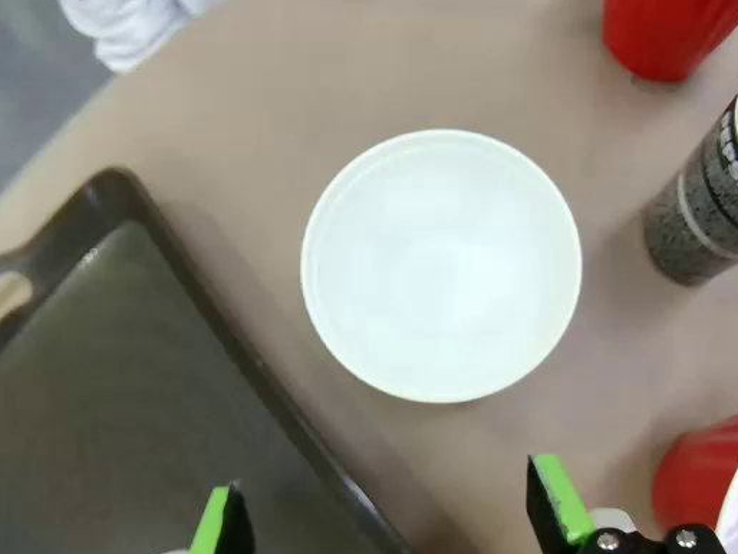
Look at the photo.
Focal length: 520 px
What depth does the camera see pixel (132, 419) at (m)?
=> About 0.25 m
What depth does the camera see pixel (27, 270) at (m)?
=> About 0.27 m
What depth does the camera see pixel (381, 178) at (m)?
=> About 0.21 m
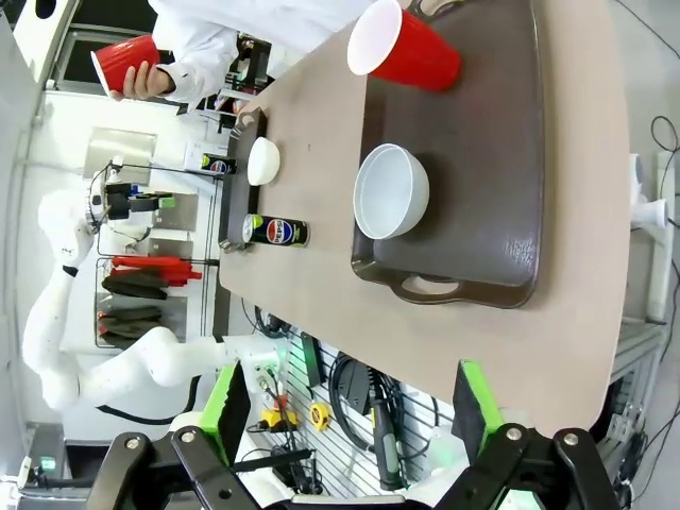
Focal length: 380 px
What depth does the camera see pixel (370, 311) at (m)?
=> About 0.54 m
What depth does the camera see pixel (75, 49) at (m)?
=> About 3.48 m
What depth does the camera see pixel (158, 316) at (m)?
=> About 4.31 m
